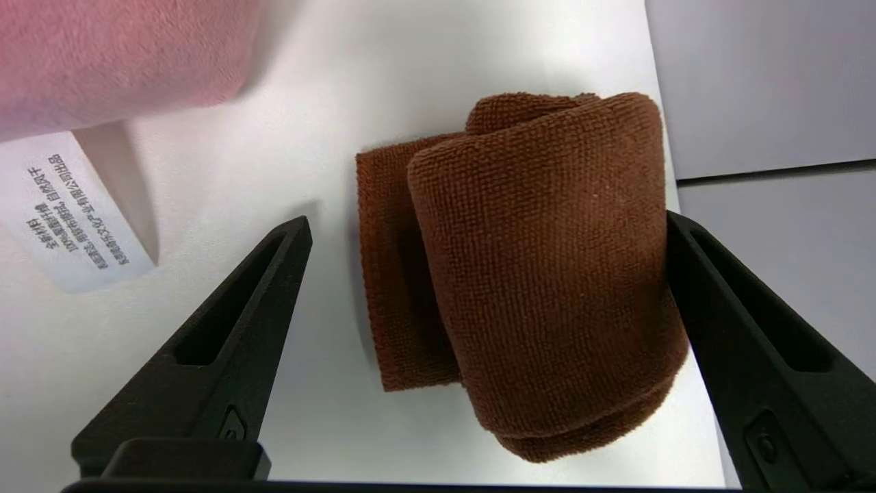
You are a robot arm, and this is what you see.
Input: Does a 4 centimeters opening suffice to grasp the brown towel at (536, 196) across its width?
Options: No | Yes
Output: No
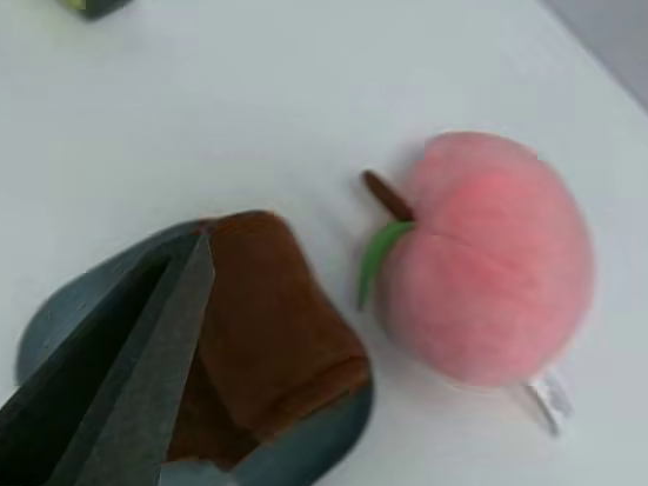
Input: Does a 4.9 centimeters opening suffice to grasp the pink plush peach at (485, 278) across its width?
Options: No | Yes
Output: No
